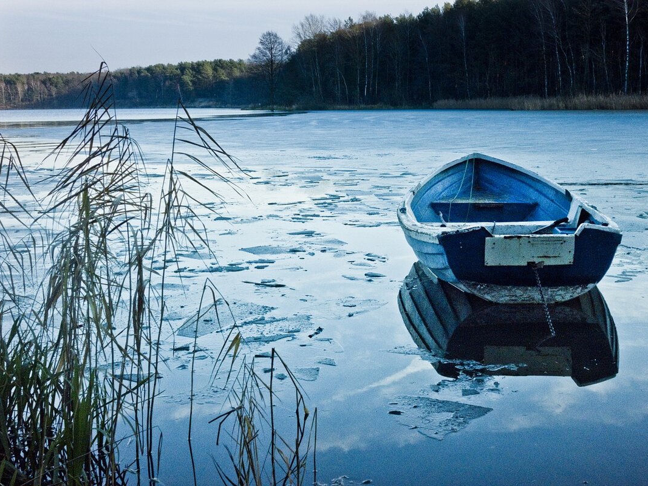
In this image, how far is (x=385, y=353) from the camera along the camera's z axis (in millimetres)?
3529

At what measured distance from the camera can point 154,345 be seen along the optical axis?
3.54 m

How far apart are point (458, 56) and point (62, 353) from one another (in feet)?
164

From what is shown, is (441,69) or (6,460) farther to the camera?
(441,69)

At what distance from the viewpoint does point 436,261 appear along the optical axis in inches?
172

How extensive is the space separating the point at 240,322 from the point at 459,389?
4.57 ft

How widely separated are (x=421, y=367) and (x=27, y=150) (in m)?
14.1

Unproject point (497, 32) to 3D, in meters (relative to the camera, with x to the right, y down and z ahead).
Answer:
(11.78, -14.31, 46.63)

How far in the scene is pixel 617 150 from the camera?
532 inches

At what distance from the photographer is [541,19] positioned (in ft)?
130

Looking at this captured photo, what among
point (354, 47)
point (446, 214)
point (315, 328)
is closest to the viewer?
point (315, 328)

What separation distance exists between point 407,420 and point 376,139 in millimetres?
17033

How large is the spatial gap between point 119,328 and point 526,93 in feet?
144

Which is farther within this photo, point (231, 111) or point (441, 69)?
point (231, 111)

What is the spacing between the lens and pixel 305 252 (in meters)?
5.65

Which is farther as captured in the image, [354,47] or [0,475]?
[354,47]

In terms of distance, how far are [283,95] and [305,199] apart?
2173 inches

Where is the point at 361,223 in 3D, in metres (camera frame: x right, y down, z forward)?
(0.37, -0.19, 6.85)

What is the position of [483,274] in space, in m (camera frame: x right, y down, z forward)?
(0.95, 0.19, 4.07)

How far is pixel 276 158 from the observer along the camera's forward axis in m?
14.3

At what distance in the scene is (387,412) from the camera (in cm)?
285

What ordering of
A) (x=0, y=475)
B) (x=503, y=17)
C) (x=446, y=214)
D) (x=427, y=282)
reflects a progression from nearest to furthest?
(x=0, y=475) → (x=427, y=282) → (x=446, y=214) → (x=503, y=17)

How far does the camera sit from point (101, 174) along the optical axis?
2673 mm
